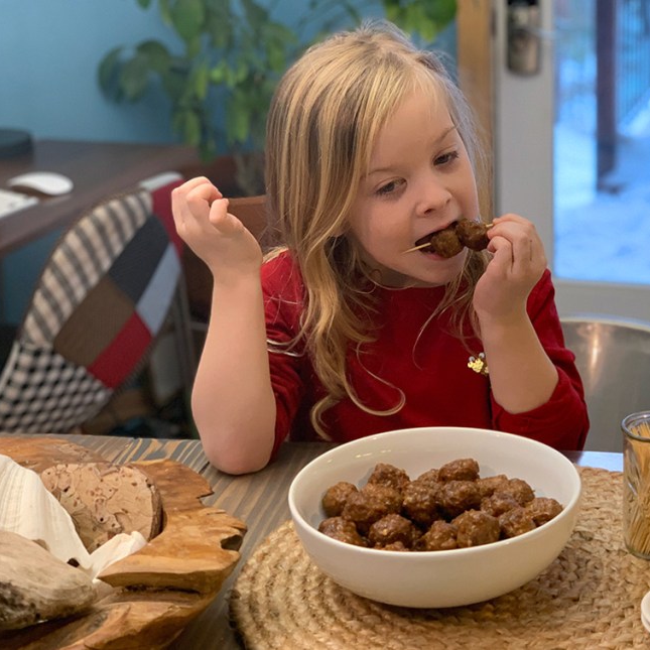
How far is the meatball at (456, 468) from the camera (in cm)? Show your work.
Edges: (437, 472), (479, 470)
True size ≈ 3.8 cm
Apparent size = √((479 − 437)² + (472 − 470)²) = 42 px
Focal length ≈ 1190 px
Distance = focal length × true size ÷ apparent size = 1190 × 3.8 ÷ 42 = 107.7 cm
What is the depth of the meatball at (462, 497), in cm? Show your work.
Edges: (437, 498), (481, 498)
True size ≈ 3.8 cm
Apparent size = 481 − 437 = 44 px
Distance = focal length × true size ÷ apparent size = 1190 × 3.8 ÷ 44 = 102.8 cm
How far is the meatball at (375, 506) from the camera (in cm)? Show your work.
Edges: (348, 519), (396, 490)
True size ≈ 4.8 cm
Apparent size = √((396 − 348)² + (519 − 490)²) = 56 px
Distance = focal length × true size ÷ apparent size = 1190 × 4.8 ÷ 56 = 102.0 cm
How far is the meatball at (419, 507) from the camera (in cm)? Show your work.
Edges: (421, 481), (421, 528)
True size ≈ 4.1 cm
Apparent size = 528 − 481 = 47 px
Distance = focal length × true size ÷ apparent size = 1190 × 4.1 ÷ 47 = 103.8 cm
